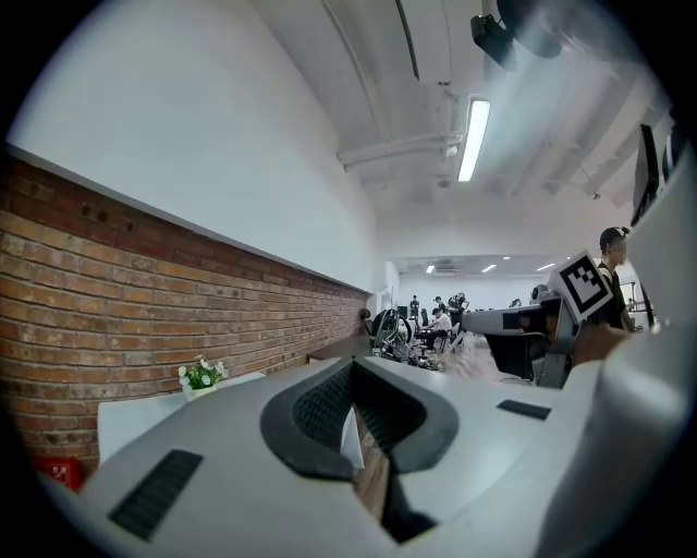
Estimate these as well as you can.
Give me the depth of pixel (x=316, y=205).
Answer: 1203mm.
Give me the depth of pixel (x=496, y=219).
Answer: 2379mm.
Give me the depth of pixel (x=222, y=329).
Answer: 656mm.
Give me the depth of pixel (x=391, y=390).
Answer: 71mm.
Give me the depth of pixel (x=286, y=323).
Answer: 1079mm.
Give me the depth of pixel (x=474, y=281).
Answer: 4884mm.
